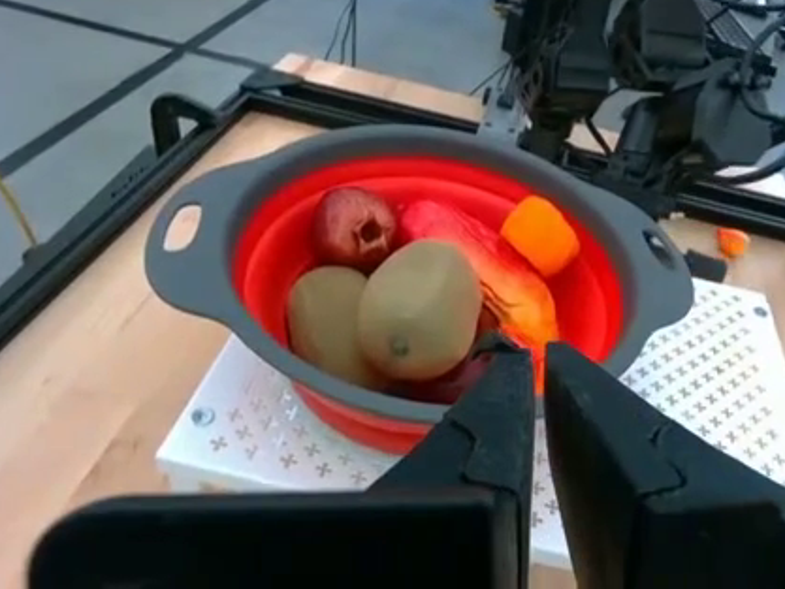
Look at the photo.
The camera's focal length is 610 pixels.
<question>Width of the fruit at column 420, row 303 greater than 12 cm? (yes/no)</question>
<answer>No</answer>
